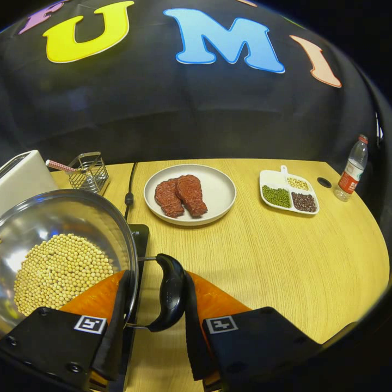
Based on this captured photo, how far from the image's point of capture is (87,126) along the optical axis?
0.466m

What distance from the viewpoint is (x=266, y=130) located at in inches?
21.49

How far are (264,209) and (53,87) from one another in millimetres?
762

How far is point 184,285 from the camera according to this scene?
111 mm

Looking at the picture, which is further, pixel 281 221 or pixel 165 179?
pixel 165 179

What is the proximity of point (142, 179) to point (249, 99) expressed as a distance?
1.488 ft

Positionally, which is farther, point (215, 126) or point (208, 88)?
point (215, 126)

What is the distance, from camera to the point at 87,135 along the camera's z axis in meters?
0.486

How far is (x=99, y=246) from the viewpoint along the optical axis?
18.8cm

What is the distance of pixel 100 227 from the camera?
0.185 m

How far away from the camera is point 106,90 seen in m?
0.399

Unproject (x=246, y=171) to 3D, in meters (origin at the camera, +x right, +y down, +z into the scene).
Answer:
(0.158, -0.083, 0.525)

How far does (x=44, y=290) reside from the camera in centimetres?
12.4

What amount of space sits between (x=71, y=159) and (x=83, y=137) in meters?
0.114

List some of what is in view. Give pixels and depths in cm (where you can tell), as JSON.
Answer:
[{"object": "cooktop", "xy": [140, 234]}, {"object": "cable", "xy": [130, 184]}, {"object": "bottle", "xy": [352, 168]}, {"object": "pot", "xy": [50, 245], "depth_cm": 18.0}]

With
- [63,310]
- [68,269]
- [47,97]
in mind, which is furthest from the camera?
[47,97]

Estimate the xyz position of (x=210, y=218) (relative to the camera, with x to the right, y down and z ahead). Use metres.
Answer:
(0.028, 0.048, 0.331)

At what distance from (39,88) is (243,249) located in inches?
31.71
